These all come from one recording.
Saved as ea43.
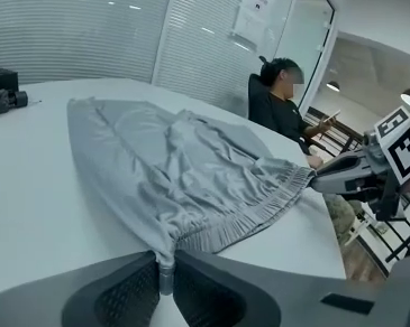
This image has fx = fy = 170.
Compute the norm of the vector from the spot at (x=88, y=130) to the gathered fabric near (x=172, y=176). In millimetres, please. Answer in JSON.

{"answer_mm": 189}

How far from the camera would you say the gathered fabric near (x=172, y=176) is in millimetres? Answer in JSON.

{"answer_mm": 213}

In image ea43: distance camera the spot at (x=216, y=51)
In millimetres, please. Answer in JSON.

{"answer_mm": 1189}

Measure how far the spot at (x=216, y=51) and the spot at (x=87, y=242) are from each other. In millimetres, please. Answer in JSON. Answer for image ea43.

{"answer_mm": 1433}

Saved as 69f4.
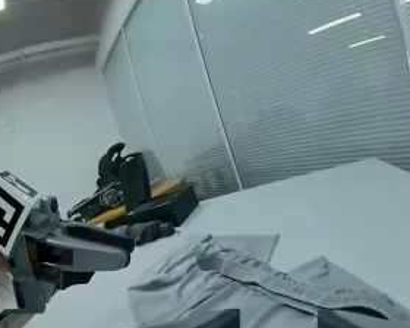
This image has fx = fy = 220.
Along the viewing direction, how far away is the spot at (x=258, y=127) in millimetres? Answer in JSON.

{"answer_mm": 1190}

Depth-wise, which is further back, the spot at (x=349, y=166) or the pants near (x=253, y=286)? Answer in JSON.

{"answer": "spot at (x=349, y=166)"}

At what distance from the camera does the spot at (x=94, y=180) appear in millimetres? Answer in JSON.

{"answer_mm": 2973}

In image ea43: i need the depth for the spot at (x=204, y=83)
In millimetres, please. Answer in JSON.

{"answer_mm": 1297}

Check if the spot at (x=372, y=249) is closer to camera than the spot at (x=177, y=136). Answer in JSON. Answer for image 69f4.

{"answer": true}

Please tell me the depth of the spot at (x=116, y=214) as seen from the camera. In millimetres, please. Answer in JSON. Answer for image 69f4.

{"answer_mm": 1507}

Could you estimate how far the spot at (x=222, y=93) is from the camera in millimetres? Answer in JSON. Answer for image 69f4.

{"answer_mm": 1338}

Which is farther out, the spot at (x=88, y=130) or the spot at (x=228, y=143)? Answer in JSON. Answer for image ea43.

{"answer": "spot at (x=228, y=143)"}

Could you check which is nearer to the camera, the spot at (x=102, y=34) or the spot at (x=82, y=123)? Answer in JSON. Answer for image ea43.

{"answer": "spot at (x=82, y=123)"}

